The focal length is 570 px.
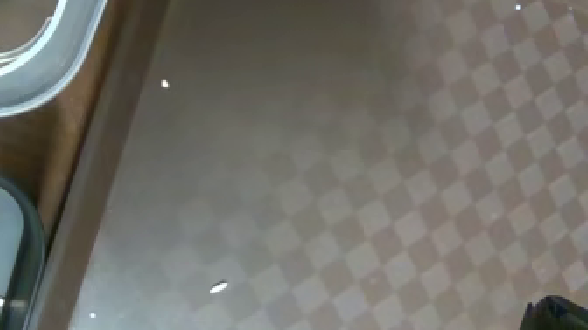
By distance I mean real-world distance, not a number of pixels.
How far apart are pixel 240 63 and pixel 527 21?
0.440 feet

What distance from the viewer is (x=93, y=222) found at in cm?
19.5

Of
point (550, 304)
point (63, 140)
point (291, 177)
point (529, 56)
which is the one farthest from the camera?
point (529, 56)

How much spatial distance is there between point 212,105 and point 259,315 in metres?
0.081

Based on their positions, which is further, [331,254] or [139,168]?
[331,254]

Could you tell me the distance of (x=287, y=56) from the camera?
0.716 ft

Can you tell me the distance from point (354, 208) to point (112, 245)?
94 mm

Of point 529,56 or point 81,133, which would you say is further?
point 529,56

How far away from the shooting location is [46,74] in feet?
0.349

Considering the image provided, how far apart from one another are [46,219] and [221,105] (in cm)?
7.3

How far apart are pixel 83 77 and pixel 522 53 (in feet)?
0.613

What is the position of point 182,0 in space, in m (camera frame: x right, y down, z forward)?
(-0.041, -0.060, 0.203)

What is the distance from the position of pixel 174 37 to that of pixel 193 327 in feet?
0.350

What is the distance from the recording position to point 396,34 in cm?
23.4

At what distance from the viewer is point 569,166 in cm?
26.8

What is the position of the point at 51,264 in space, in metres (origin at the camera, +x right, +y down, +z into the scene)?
(-0.082, 0.034, 0.189)

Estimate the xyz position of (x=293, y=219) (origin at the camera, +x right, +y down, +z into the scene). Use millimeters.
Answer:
(-1, 21, 222)

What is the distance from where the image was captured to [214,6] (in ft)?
0.680

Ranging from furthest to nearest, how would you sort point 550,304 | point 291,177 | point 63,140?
1. point 291,177
2. point 63,140
3. point 550,304

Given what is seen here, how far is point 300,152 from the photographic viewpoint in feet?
0.727

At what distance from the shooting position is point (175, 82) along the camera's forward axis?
0.204 meters

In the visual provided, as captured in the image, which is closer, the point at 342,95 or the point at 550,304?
the point at 550,304

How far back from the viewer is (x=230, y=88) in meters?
0.211
